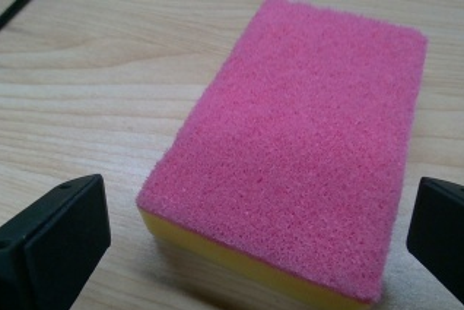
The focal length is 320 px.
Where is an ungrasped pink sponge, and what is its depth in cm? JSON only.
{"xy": [301, 146], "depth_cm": 9.7}
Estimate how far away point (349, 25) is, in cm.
12.5
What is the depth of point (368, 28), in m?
0.124
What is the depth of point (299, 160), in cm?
9.4
